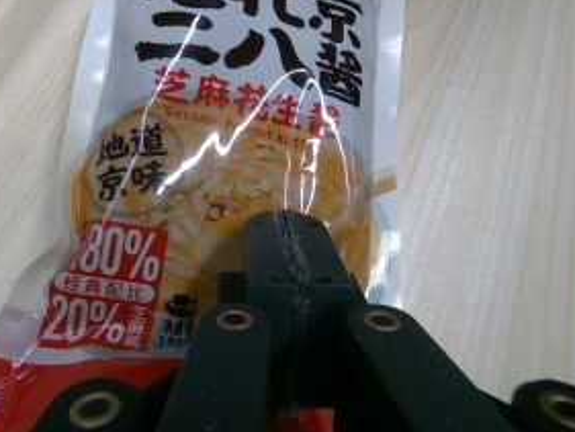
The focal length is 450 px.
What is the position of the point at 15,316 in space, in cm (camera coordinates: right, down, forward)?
(-5.2, 1.9, 7.9)

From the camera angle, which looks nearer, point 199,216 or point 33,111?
point 199,216

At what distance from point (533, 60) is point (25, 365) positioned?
17.5 cm

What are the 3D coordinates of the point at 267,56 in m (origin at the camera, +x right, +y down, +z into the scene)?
(-0.005, -0.039, 0.110)

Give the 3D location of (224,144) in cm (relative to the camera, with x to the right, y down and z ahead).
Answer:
(-1.3, -1.4, 8.8)

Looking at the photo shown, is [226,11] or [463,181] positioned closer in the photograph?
[226,11]

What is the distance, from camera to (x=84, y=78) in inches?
4.53

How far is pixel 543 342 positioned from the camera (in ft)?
0.413

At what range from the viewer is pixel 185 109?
9.4cm

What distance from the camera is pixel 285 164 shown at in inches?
3.63

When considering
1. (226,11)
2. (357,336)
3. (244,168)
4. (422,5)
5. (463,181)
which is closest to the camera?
(357,336)

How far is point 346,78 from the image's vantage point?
11.8 centimetres

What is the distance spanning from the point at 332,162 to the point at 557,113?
10.1 cm

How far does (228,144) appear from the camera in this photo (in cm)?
8.8

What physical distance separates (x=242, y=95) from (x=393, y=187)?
5.4cm

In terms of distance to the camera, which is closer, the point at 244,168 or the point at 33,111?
the point at 244,168

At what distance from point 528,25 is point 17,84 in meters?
0.170

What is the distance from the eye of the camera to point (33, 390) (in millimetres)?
75

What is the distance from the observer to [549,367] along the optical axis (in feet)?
0.407

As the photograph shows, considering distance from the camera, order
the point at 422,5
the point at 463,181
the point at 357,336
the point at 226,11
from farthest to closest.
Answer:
the point at 422,5
the point at 463,181
the point at 226,11
the point at 357,336

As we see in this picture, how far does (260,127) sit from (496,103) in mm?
95

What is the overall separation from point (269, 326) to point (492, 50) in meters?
0.137

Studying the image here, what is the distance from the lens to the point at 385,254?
123mm
